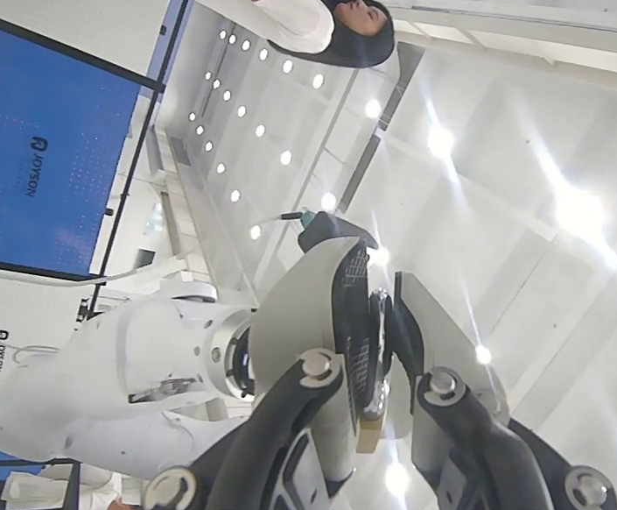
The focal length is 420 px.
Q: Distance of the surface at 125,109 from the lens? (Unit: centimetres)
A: 225.8 centimetres
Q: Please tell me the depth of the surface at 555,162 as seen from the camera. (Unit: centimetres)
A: 322.3 centimetres
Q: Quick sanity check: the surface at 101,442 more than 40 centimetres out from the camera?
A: yes
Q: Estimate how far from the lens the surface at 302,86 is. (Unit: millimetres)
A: 6291 millimetres
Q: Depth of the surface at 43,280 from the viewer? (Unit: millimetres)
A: 2444 millimetres
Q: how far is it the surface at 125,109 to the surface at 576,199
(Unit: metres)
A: 3.080 metres
